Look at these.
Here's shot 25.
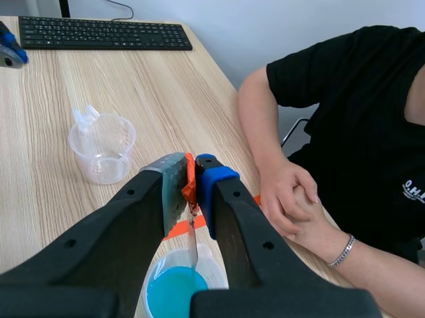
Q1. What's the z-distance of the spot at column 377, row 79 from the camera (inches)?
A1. 19.0

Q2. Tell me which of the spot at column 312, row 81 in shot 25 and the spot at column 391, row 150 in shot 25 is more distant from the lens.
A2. spot at column 312, row 81 in shot 25

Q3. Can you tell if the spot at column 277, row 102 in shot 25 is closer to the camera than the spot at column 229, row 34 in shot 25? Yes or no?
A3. Yes.

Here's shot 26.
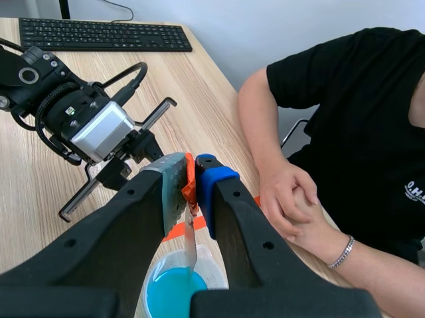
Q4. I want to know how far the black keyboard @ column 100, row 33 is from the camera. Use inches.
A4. 26.4

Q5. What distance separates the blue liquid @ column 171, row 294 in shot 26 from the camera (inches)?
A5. 13.4

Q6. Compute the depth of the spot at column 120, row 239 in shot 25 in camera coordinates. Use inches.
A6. 2.9

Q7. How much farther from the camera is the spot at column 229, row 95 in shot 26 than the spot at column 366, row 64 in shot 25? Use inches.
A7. 7.1

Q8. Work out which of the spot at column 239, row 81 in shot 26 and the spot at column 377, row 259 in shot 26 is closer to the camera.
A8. spot at column 377, row 259 in shot 26

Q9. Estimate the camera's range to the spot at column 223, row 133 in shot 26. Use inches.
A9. 22.9

